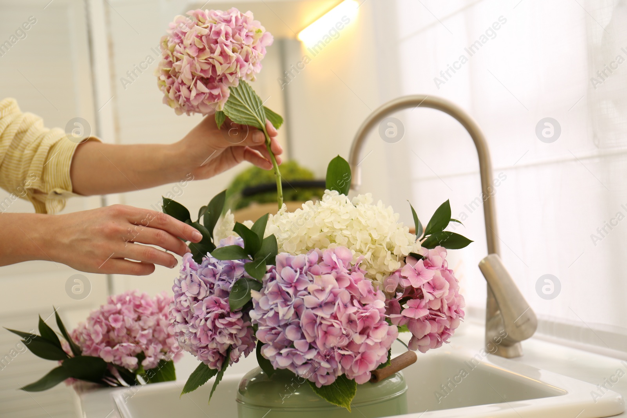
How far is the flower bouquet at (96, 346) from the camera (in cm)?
77.2
